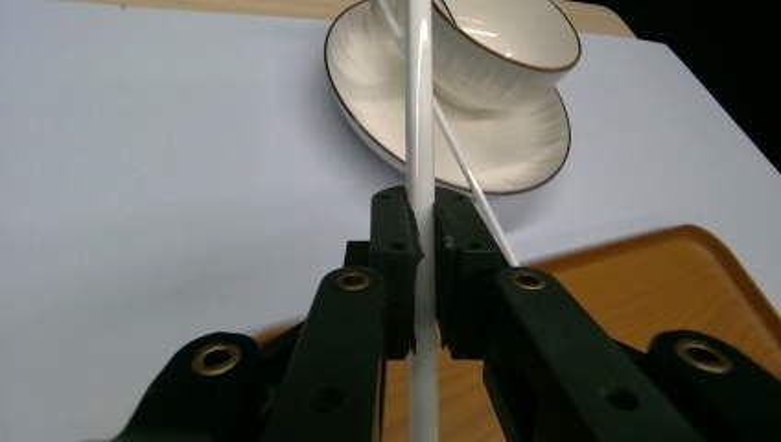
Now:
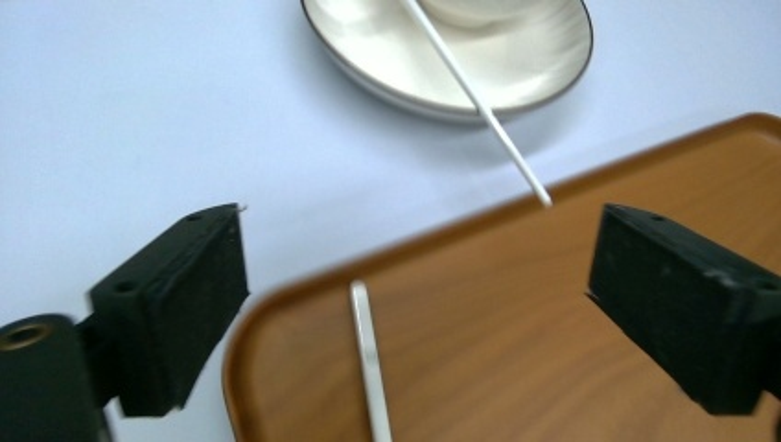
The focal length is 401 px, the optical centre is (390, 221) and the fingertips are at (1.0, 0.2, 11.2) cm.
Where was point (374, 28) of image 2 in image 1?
[383, 94]
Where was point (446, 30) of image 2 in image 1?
[446, 107]
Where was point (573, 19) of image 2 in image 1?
[555, 119]
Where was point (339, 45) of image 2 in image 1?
[349, 101]
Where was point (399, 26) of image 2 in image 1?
[405, 96]
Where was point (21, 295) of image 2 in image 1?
out of view
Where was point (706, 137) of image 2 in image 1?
[653, 241]
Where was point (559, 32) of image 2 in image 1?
[542, 128]
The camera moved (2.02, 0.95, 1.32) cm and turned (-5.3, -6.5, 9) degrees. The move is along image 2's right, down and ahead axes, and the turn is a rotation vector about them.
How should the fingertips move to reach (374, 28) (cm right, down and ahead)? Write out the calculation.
In image 1: (383, 94)
Lens distortion: small
Corrected for the turn = (383, 94) rotated by (5.3, 6.5, -9) degrees = (405, 51)
Shift in x = 405 - 374 = 31 px
Pixels from centre = 405 - 390 = 15 px
Depth = (focal length * move right - pixels from centre * move ahead) / shift = (401 * 2.02 - 15 * 1.32) / 31 = (810.02 - 19.8) / 31 = 790.22 / 31 = 25.5 cm
Right of the camera = (x - centre x) * depth / focal length = (374 - 390) * 25.5 / 401 = -1.0 cm
Down from the camera = (y - centre y) * depth / focal length = (28 - 221) * 25.5 / 401 = -12.3 cm
From the fingertips = (right, down, depth) - fingertips = (-1.0, -12.3, 25.5) - (1.0, 0.2, 11.2) = (-2.0, -12.5, 14.3) cm
Between the fingers? no
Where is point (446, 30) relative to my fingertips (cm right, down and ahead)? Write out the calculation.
In image 1: (446, 107)
Lens distortion: small
Corrected for the turn = (446, 107) rotated by (5.3, 6.5, -9) degrees = (473, 51)
Shift in x = 473 - 446 = 27 px
Pixels from centre = 473 - 390 = 83 px
Depth = (focal length * move right - pixels from centre * move ahead) / shift = (401 * 2.02 - 83 * 1.32) / 27 = (810.02 - 109.56) / 27 = 700.46 / 27 = 25.9 cm
Right of the camera = (x - centre x) * depth / focal length = (446 - 390) * 25.9 / 401 = 3.6 cm
Down from the camera = (y - centre y) * depth / focal length = (30 - 221) * 25.9 / 401 = -12.3 cm
From the fingertips = (right, down, depth) - fingertips = (3.6, -12.3, 25.9) - (1.0, 0.2, 11.2) = (2.6, -12.5, 14.7) cm
Between the fingers? no
